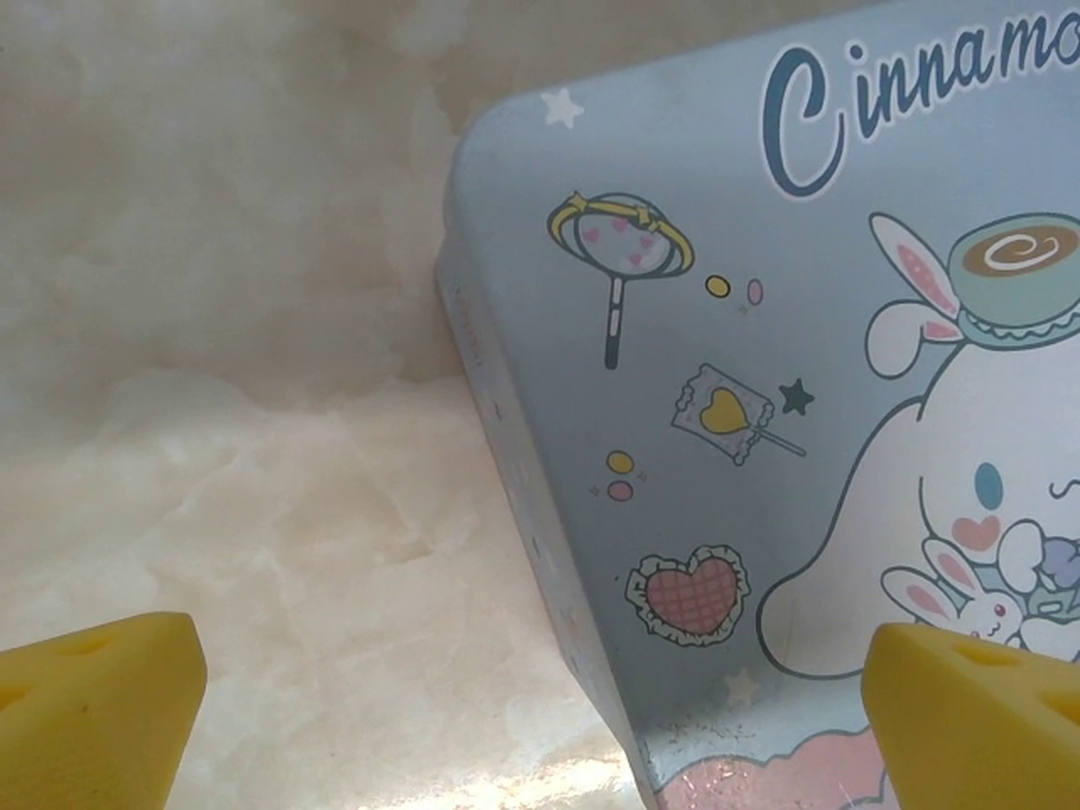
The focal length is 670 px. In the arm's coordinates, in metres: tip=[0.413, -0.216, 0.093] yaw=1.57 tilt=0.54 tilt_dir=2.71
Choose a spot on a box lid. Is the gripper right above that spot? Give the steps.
Box lid: at (810, 422)
Going straight down, the gripper lands at: (460, 555)
Error right in the image ≈ 0.045 m
Error up in the image ≈ 0.033 m
Image right, in the arm's axes = (cos(yaw), sin(yaw)) = (cos(1.57), sin(1.57)) = (0.001, 1.000)
Image up, in the arm's axes = (-sin(yaw), cos(yaw)) = (-1.000, 0.001)
Move = error right × image right + error up × image up = 0.045 × (0.001, 1.000) + 0.033 × (-1.000, 0.001) = (-0.033, 0.045) m
Goal = tip + move = (0.413, -0.216) + (-0.033, 0.045) = (0.380, -0.171) m
Distance to move = √((-0.033)² + 0.045²) = 0.056 m
Lined up (within 0.02 m)? 0.056 ≥ 0.02, so no
